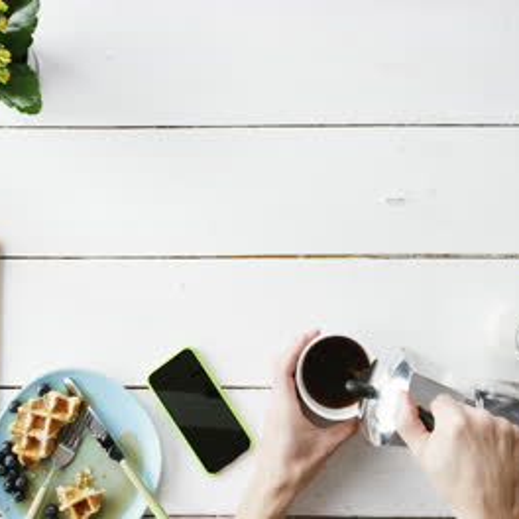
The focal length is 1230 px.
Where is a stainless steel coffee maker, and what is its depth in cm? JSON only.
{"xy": [435, 384], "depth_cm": 121.7}
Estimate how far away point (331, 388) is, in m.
1.278
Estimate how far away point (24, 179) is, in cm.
134.7
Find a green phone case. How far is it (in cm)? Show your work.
Pixel: (219, 394)
Edge pixels: (170, 358), (246, 451)
Size in the image = sqrt((246 - 170)^2 + (451 - 358)^2) = 120 px
True size ≈ 13.0 cm
Distance = focal length * true size / size in the image = 1230 * 13.0 / 120 = 133.2 cm
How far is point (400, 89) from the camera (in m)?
1.334
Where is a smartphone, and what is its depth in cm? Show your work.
Pixel: (199, 411)
Edge pixels: (170, 360), (232, 461)
Size in the image = sqrt((232 - 170)^2 + (461 - 360)^2) = 119 px
True size ≈ 12.8 cm
Distance = focal length * true size / size in the image = 1230 * 12.8 / 119 = 132.3 cm
